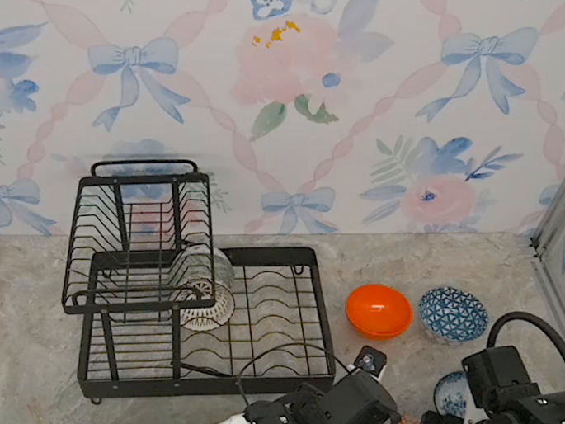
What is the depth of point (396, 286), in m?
1.154
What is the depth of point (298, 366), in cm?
103.5
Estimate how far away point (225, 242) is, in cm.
122.2
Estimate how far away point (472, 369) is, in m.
0.726
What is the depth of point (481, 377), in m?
0.715
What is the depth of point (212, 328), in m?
1.075
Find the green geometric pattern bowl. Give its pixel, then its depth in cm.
(219, 266), 109.6 cm
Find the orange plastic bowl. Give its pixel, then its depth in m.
(374, 312), 1.080 m
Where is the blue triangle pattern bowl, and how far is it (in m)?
(447, 314), 1.093 m
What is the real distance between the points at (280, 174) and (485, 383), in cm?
58.5
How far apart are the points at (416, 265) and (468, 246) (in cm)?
11.8
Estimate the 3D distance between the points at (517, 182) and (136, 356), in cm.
77.5
